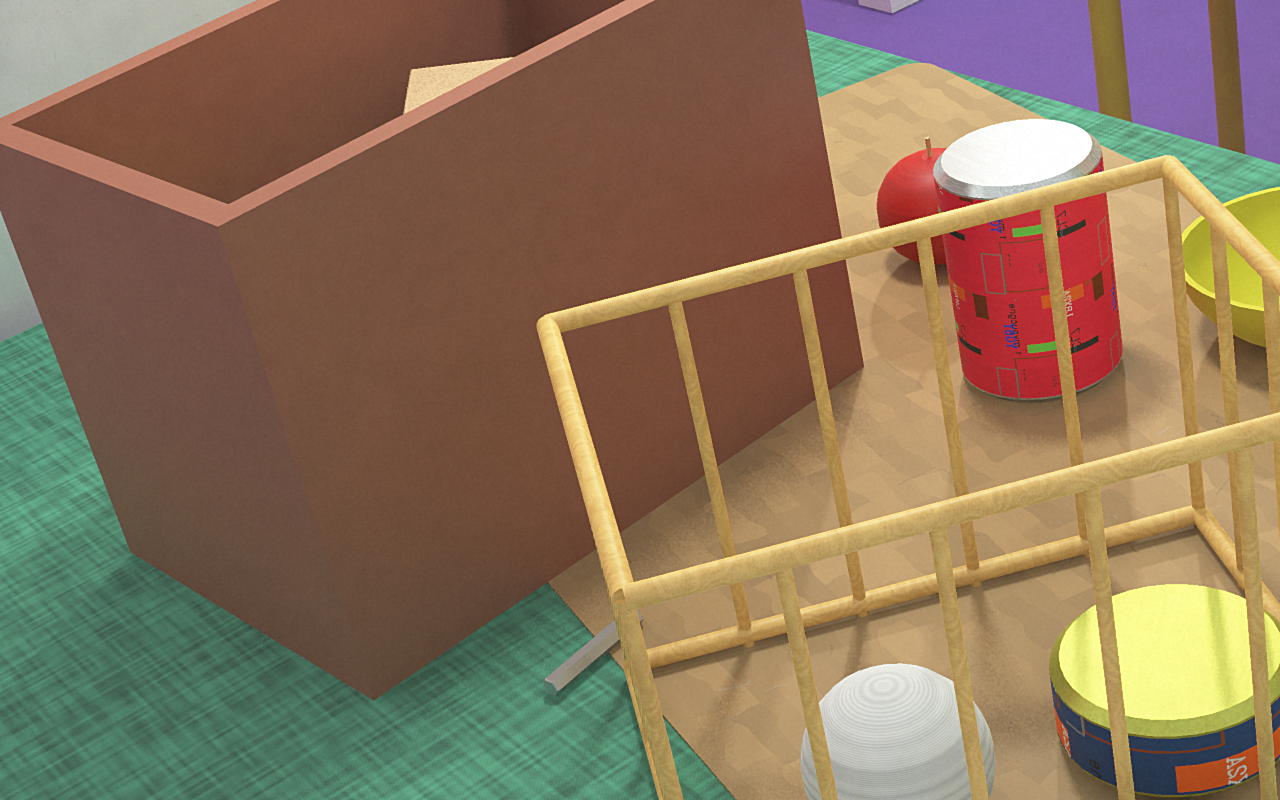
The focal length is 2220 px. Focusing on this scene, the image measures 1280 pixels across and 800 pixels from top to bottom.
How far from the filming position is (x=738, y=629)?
2.917 feet

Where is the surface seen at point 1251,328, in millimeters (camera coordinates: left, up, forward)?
(-268, 31, 972)

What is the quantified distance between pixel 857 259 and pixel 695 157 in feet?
0.747

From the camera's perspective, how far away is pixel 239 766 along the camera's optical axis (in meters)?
0.894

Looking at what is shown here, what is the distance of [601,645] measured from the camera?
90.3cm

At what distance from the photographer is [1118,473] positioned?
65.7cm

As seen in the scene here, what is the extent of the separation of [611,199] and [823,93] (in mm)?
462

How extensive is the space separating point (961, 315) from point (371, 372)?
28.7 centimetres

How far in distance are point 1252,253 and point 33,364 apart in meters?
0.747

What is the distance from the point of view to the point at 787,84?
98.1cm

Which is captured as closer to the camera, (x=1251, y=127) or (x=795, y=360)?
(x=795, y=360)

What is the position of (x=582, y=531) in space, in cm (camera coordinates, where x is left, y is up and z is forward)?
(2.5, -5.7, 96.7)

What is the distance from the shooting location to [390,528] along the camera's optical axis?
0.895 meters

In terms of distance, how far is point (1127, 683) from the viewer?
77.3 cm

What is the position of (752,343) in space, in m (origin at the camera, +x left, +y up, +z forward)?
(-0.051, 0.026, 1.009)

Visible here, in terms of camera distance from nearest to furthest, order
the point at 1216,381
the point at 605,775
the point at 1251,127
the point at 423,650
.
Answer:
the point at 605,775
the point at 423,650
the point at 1216,381
the point at 1251,127

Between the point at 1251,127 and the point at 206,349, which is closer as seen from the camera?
the point at 206,349

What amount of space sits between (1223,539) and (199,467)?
1.378ft

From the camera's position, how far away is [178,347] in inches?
34.91

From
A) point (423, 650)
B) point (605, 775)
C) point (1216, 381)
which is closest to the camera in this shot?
point (605, 775)

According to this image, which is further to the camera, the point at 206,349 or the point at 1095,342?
the point at 1095,342

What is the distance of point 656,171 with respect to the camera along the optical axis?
3.089 ft

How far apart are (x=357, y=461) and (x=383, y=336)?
0.051 metres
